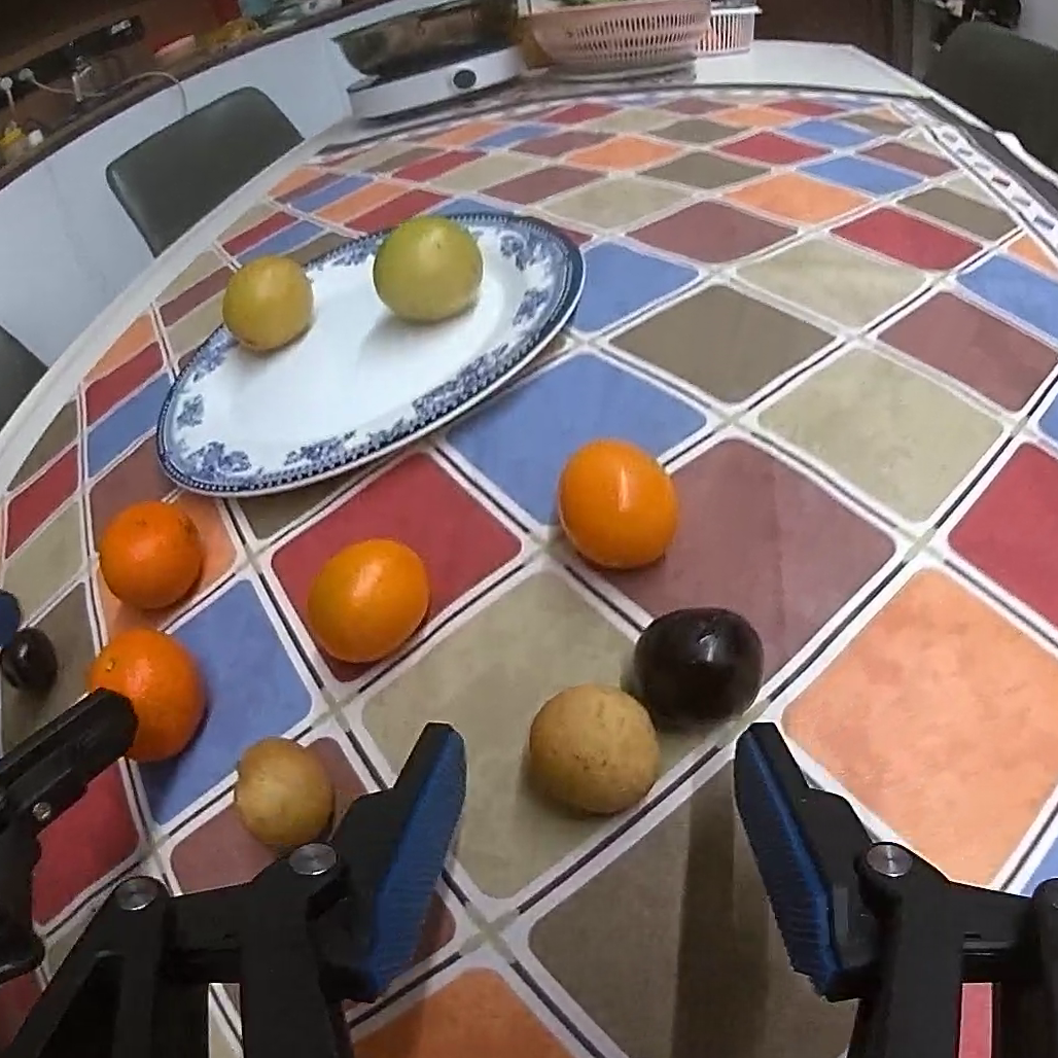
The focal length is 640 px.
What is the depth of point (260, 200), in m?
0.526
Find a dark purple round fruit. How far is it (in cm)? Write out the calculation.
Position in the image: (698, 662)
Edge pixels: (628, 670), (763, 670)
Apparent size = 763 - 628 = 135 px
Actual size ~ 3.0 cm
Depth = focal length * actual size / apparent size = 640 * 3.0 / 135 = 14.2 cm
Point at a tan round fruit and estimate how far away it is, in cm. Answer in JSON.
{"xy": [592, 748], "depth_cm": 12.4}
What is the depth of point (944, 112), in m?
0.460
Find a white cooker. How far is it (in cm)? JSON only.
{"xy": [433, 54], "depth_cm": 57.3}
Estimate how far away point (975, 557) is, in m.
0.161
